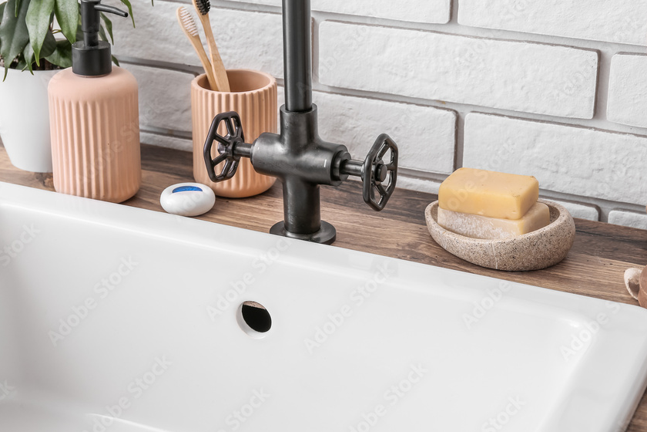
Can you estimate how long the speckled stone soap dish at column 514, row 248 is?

Approximately 0.107 metres.

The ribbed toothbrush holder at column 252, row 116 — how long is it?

0.111 metres, roughly.

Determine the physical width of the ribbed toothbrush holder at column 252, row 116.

Looks like 0.074 metres.

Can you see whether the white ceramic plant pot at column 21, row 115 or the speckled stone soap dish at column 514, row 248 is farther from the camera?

Probably the white ceramic plant pot.

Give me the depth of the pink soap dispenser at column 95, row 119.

Close to 1.047 metres.

